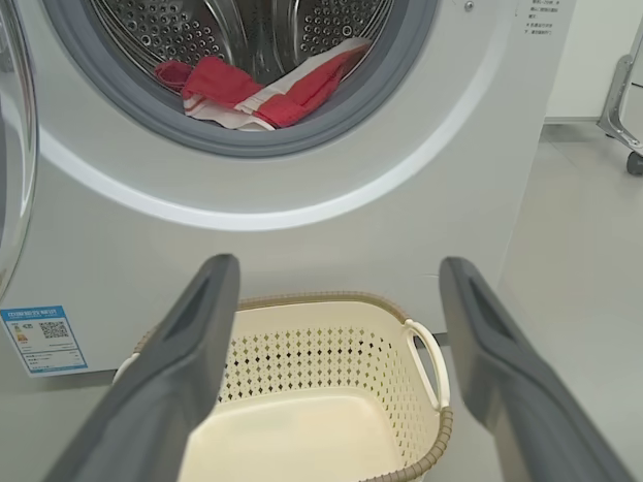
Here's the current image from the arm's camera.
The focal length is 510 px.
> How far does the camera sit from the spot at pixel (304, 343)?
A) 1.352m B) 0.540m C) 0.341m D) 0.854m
B) 0.540m
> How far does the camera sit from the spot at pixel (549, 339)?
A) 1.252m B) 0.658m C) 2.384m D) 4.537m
B) 0.658m
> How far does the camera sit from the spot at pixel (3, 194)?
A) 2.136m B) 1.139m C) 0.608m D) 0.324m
D) 0.324m
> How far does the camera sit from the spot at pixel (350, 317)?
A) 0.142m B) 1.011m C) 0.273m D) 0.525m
D) 0.525m
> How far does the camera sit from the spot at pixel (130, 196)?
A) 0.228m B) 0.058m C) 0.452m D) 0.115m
C) 0.452m
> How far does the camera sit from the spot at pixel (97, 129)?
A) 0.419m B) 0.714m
A) 0.419m
